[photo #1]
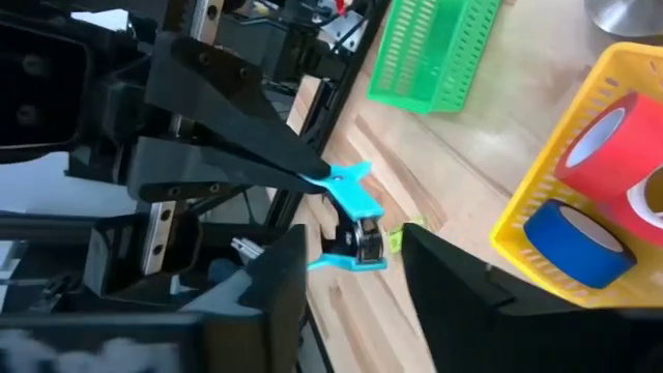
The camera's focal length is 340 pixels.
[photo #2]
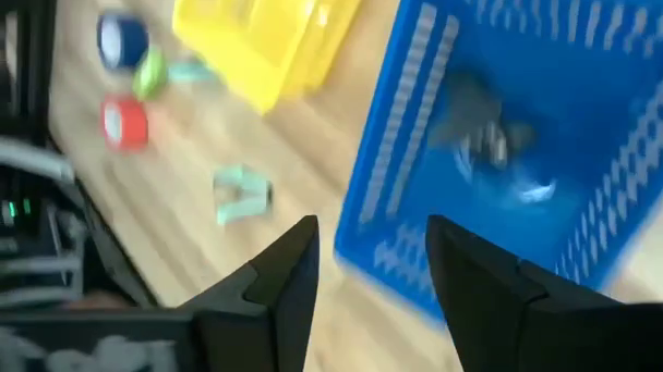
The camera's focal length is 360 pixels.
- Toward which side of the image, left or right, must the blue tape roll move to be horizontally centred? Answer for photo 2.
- right
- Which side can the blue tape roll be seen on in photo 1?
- right
